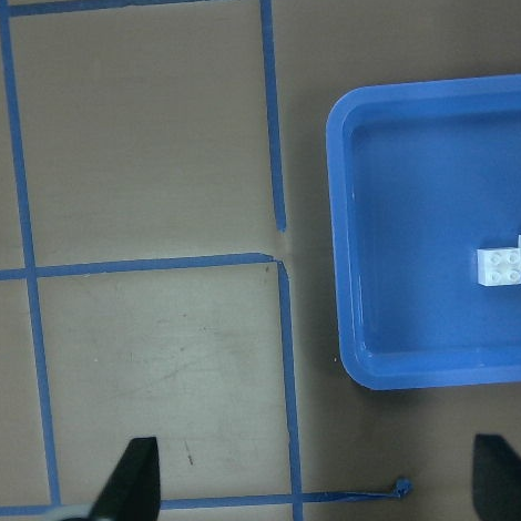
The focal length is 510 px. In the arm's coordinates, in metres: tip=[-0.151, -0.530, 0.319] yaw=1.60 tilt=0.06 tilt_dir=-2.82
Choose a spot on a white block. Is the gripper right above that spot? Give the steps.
White block: at (499, 265)
Spot straight below the gripper: (301, 298)
Gap right in the picture ≈ 0.178 m
Gap up in the picture ≈ 0.031 m
Picture right, in the arm's axes = (cos(yaw), sin(yaw)) = (cos(1.60), sin(1.60)) = (-0.029, 1.000)
Picture up, in the arm's axes = (-sin(yaw), cos(yaw)) = (-1.000, -0.029)
Move = gap right × picture right + gap up × picture up = 0.178 × (-0.029, 1.000) + 0.031 × (-1.000, -0.029) = (-0.036, 0.177) m
New position = tip + move = (-0.151, -0.530) + (-0.036, 0.177) = (-0.187, -0.353) m
Distance to move = √((-0.036)² + 0.177²) = 0.181 m
Lined up (within 0.02 m)? 0.181 ≥ 0.02, so no
